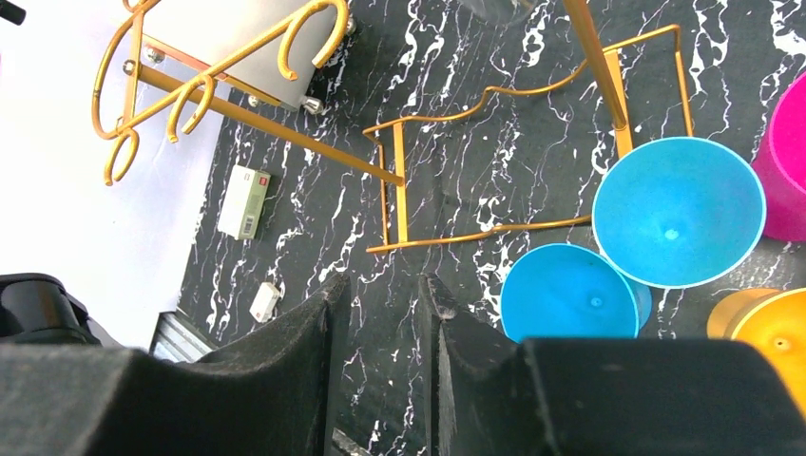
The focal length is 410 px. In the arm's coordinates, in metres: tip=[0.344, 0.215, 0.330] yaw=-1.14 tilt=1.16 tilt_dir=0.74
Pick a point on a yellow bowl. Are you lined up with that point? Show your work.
Yellow bowl: at (759, 325)
Spot straight below the gripper: (542, 294)
Offset right in the picture ≈ 0.129 m
Offset up in the picture ≈ -0.023 m
Picture right, in the arm's axes = (cos(yaw), sin(yaw)) = (cos(-1.14), sin(-1.14)) = (0.418, -0.909)
Picture up, in the arm's axes = (-sin(yaw), cos(yaw)) = (0.909, 0.418)
Move = offset right * picture right + offset up * picture up = 0.129 * (0.418, -0.909) + (-0.023) * (0.909, 0.418) = (0.033, -0.127) m
New position = tip + move = (0.344, 0.215) + (0.033, -0.127) = (0.377, 0.088) m
Distance to move = sqrt(0.033^2 + (-0.127)^2) = 0.131 m
Lined up (within 0.02 m)? 0.131 >= 0.02, so no
